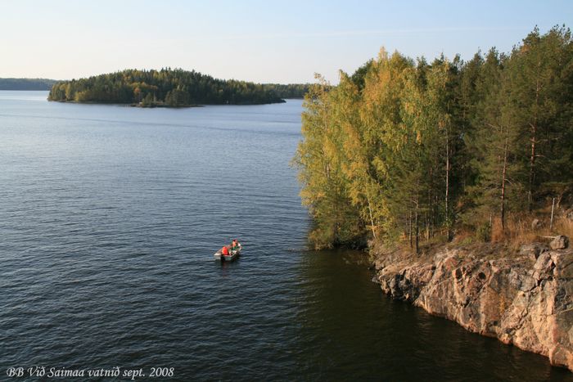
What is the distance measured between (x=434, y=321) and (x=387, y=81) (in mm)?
26156

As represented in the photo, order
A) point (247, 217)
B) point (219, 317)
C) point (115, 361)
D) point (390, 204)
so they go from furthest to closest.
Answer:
point (247, 217), point (390, 204), point (219, 317), point (115, 361)

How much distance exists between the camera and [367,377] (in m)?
31.4

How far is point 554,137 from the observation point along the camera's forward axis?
3966 cm

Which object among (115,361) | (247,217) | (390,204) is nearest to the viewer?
(115,361)

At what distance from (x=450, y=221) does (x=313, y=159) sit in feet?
71.3

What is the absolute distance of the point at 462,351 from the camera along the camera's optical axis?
34250mm

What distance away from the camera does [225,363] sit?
32.5m

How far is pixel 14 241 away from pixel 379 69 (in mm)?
49837

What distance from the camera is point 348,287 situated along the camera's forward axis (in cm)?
4544

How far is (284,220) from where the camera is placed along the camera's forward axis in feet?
216

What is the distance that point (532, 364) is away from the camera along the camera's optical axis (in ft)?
106

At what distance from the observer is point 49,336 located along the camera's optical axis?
34.8 m

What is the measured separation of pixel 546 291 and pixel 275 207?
44.4 m

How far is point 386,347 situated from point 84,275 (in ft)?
95.4

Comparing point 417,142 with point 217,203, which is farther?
point 217,203

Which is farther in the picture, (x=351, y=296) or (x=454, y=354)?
(x=351, y=296)

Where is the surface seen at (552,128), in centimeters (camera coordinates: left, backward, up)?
(-2299, -4050, 544)

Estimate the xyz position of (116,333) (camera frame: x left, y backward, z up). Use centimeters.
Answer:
(1286, -3553, -1078)

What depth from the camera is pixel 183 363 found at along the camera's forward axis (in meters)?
32.3

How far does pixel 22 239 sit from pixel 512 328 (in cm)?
5113

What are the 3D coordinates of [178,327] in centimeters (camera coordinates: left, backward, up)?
(843, -3675, -1070)
